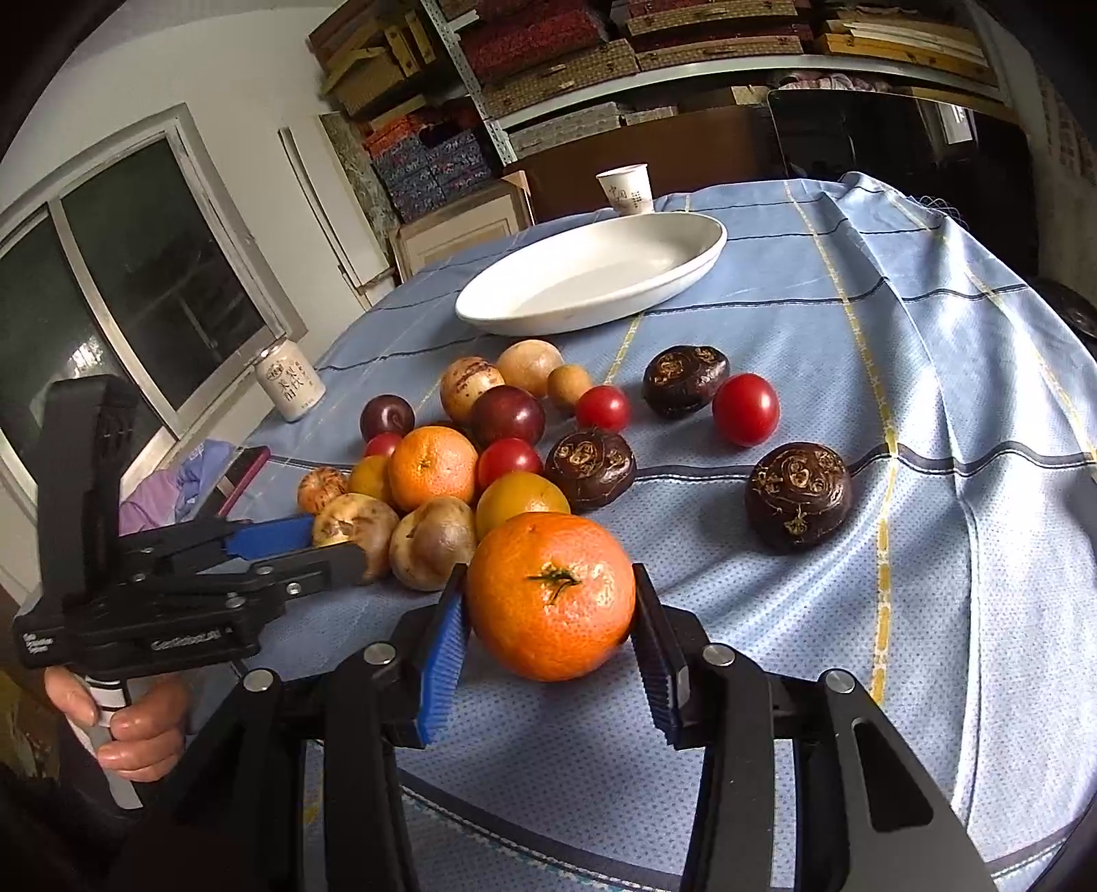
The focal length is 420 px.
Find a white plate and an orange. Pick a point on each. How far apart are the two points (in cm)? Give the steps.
White plate: pixel (584, 276), depth ≈ 39.3 cm
Orange: pixel (550, 587), depth ≈ 9.6 cm
Offset across the image ≈ 22.2 cm
Depth offset = 39.3 - 9.6 = 29.7 cm
Distance = √(offset across the image² + depth offset²) = √(22.2² + 29.7²) = 37.1 cm
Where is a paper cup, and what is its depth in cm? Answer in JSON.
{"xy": [626, 187], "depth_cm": 47.0}
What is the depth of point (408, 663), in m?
0.073
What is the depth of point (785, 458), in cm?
13.8
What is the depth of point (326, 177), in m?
1.218
